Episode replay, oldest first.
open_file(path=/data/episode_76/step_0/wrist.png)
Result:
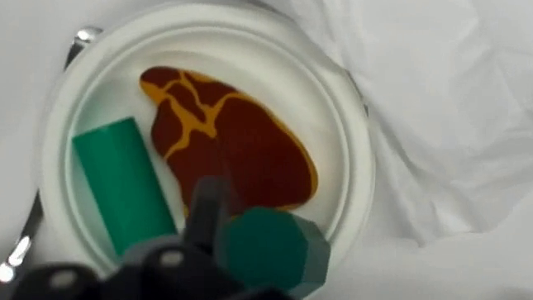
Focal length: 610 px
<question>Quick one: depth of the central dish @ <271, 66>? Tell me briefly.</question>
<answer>27.7 centimeters from the camera.</answer>
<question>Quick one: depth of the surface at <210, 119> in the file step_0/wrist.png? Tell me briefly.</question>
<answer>Maybe 27.4 centimeters.</answer>
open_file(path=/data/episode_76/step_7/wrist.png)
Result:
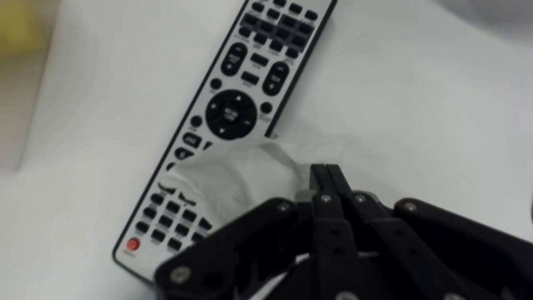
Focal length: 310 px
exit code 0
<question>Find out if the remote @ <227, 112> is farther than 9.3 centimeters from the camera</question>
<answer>yes</answer>
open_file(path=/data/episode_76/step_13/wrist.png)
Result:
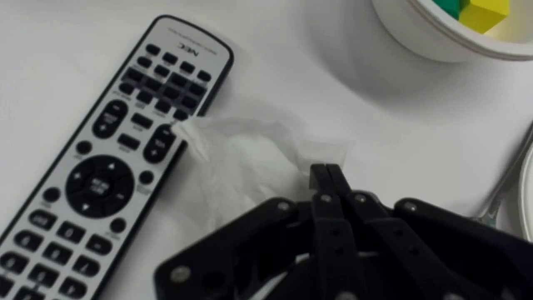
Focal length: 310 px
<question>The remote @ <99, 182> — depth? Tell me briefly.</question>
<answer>Approximately 14.6 centimeters.</answer>
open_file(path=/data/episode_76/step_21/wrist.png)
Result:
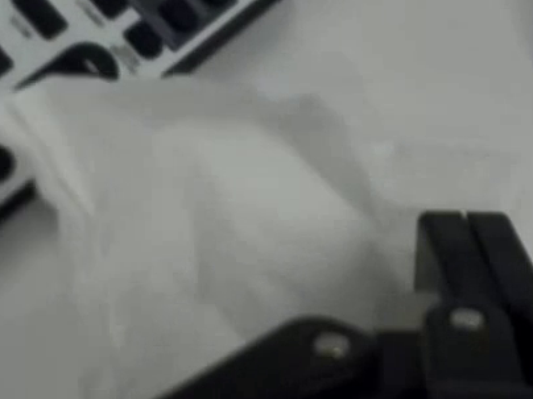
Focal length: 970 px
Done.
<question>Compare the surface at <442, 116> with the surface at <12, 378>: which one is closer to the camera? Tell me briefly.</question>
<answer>The surface at <12, 378>.</answer>
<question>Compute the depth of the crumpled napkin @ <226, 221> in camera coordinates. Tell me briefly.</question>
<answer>About 17.3 centimeters from the camera.</answer>
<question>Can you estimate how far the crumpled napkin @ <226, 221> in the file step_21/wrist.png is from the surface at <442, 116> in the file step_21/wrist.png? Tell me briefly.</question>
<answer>It's about 7.1 centimeters.</answer>
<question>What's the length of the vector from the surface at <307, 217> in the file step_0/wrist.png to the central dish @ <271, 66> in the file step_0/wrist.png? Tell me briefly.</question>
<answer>Close to 7.3 centimeters.</answer>
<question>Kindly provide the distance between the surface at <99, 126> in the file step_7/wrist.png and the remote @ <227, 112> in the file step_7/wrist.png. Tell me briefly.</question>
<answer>Around 9.1 centimeters.</answer>
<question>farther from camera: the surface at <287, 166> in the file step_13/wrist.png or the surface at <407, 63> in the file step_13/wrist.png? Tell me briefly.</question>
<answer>It's the surface at <407, 63> in the file step_13/wrist.png.</answer>
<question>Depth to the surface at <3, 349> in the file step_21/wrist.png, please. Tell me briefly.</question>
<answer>Roughly 18.0 centimeters from the viewpoint.</answer>
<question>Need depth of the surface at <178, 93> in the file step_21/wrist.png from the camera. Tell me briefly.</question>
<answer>The surface at <178, 93> in the file step_21/wrist.png sits about 17.4 centimeters away.</answer>
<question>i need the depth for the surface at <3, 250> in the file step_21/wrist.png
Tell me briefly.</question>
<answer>18.4 centimeters, roughly.</answer>
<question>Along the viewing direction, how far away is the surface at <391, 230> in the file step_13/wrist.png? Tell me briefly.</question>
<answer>Roughly 9.8 centimeters from the viewpoint.</answer>
